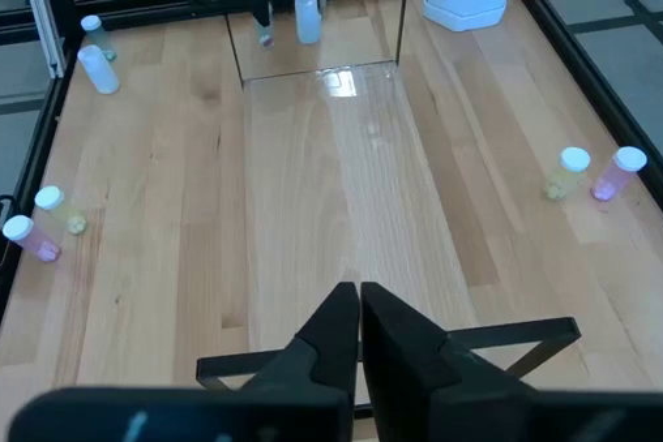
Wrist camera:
In the camera image, with column numbers increasing rightward, does the pink bottle at [21, 232] have a larger or smaller column number than the gripper?
a. larger b. smaller
-> b. smaller
Assuming x increases rightward, does the small whitish bottle at [50, 201] have a smaller x-coordinate than the image's centre pixel?
a. yes b. no
-> a. yes
To measure how far the small whitish bottle at [50, 201] is from the gripper, holding the tape's zero end at the small whitish bottle at [50, 201], which way would the tape run as seen from the camera, left or right?
a. right b. left
-> a. right
